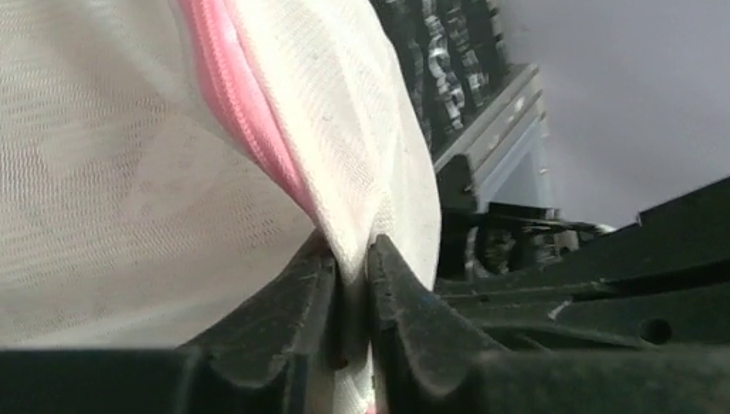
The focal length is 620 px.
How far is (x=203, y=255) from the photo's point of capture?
0.157m

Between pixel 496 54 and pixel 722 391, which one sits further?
pixel 496 54

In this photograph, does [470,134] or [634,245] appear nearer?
[634,245]

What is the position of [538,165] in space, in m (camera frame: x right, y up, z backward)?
(0.213, 0.051, -0.751)

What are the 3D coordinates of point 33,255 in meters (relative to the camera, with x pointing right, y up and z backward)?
(-0.086, -0.012, -0.159)

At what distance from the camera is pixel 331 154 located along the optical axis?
12.0 centimetres

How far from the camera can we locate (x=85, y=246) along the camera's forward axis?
0.520 feet

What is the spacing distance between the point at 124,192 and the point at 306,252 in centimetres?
6.0

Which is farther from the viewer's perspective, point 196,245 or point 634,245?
point 634,245

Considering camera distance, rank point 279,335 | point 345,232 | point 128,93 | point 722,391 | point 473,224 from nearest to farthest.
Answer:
point 722,391 < point 279,335 < point 345,232 < point 128,93 < point 473,224

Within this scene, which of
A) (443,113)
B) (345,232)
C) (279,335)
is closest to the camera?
(279,335)

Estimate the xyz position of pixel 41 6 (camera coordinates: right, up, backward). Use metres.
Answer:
(-0.082, 0.051, -0.151)

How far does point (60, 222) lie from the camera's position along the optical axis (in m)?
0.157

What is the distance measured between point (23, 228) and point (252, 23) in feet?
0.295

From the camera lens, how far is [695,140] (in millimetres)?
638

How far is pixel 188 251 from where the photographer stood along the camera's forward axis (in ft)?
0.516

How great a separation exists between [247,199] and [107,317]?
53 mm

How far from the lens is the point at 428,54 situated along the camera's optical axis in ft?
1.745

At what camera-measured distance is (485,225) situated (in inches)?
18.83

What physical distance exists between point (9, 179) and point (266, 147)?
0.276 feet

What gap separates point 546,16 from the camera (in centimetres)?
65.4

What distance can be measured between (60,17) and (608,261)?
0.597 feet

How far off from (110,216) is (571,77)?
0.618 meters
